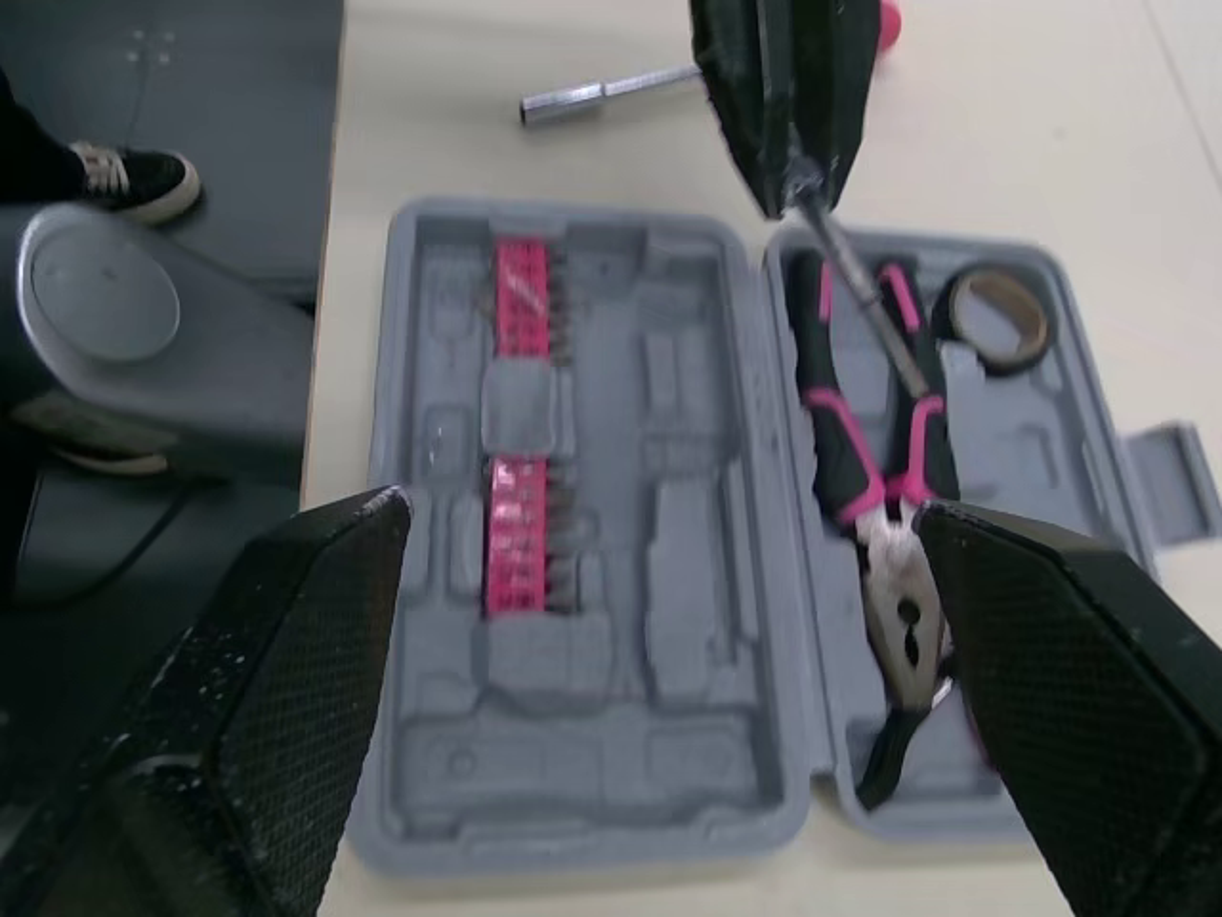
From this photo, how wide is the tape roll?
4.3 cm.
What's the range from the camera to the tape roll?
28.0 cm.
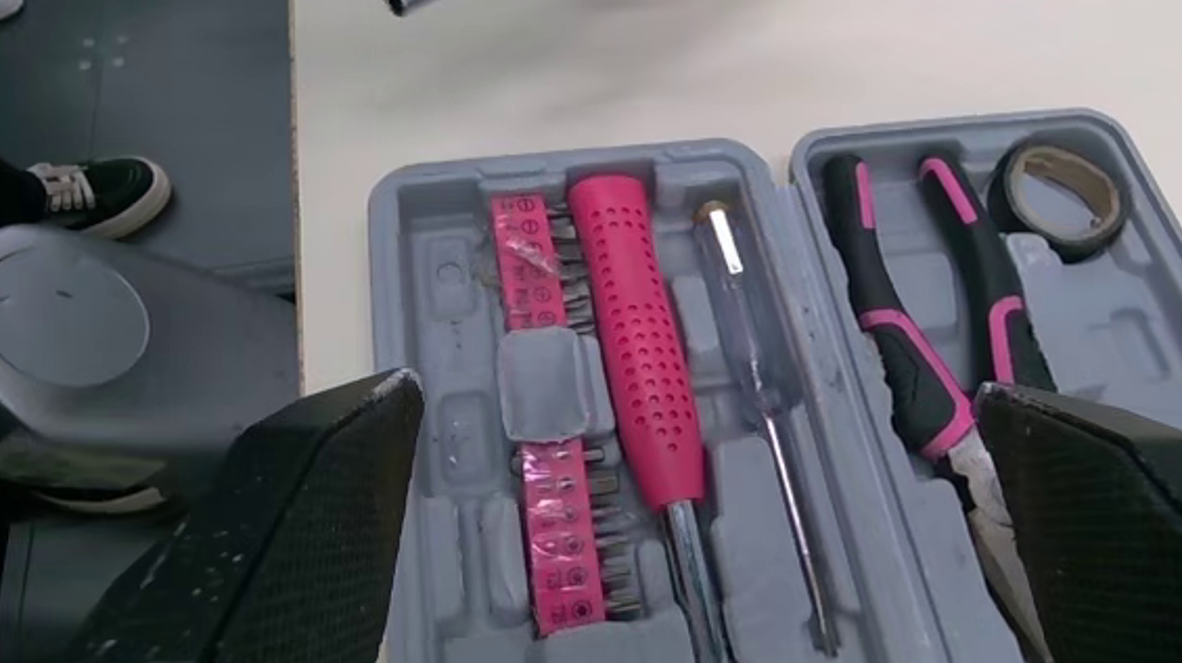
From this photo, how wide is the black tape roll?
4.2 cm.
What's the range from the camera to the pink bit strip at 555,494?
20.6 cm.
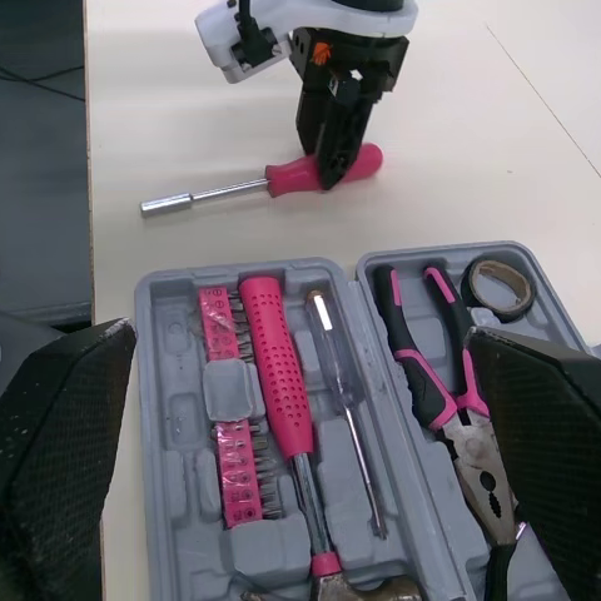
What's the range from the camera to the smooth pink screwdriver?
34.0 cm.
